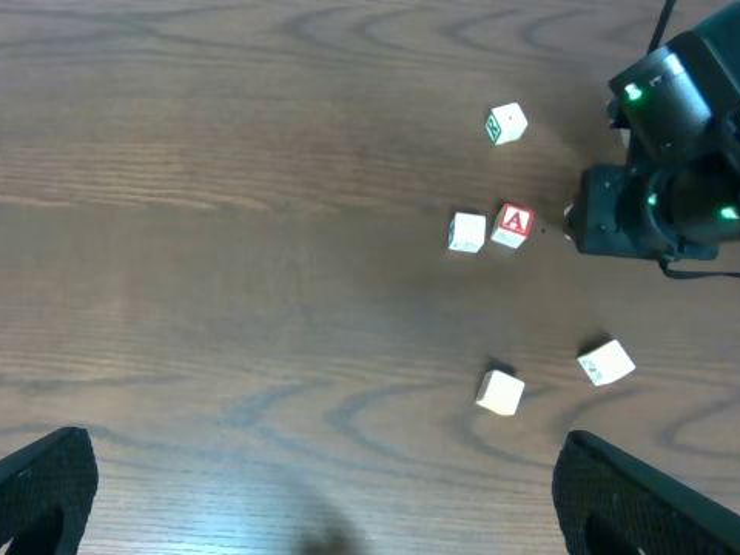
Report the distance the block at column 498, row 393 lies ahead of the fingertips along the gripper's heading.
287 mm
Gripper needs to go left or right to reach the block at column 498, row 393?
right
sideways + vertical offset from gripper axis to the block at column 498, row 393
right by 161 mm and down by 219 mm
